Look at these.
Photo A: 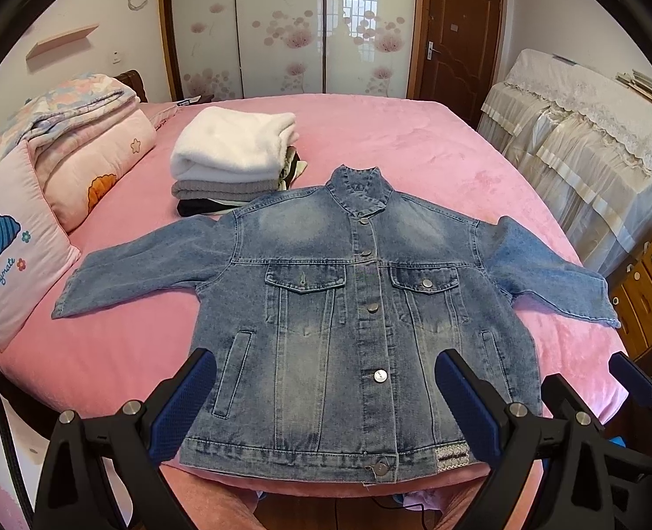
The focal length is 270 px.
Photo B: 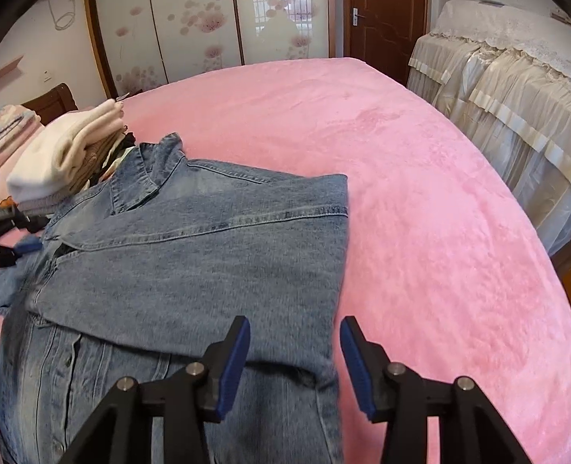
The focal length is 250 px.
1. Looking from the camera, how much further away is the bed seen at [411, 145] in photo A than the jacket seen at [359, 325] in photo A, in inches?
18.9
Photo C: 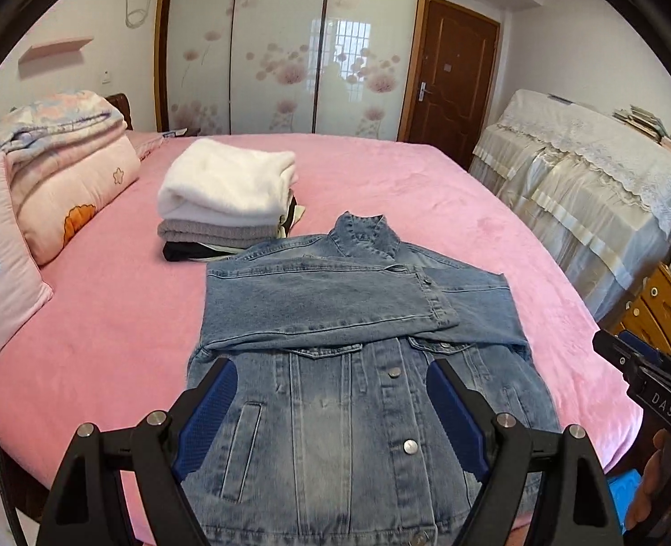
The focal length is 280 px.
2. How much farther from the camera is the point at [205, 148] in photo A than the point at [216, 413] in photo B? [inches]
17.9
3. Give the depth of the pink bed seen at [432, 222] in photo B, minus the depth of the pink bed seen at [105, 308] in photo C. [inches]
-5.9
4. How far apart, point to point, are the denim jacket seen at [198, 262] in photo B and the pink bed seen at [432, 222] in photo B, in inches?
10.2
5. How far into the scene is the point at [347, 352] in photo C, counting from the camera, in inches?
15.1
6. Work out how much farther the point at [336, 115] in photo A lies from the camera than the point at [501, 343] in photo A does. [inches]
29.3
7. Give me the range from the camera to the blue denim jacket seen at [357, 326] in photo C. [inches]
16.4
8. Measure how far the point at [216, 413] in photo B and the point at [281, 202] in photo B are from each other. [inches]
9.2
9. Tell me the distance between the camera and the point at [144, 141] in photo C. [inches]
44.6
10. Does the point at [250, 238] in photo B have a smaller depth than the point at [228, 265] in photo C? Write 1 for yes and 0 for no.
1
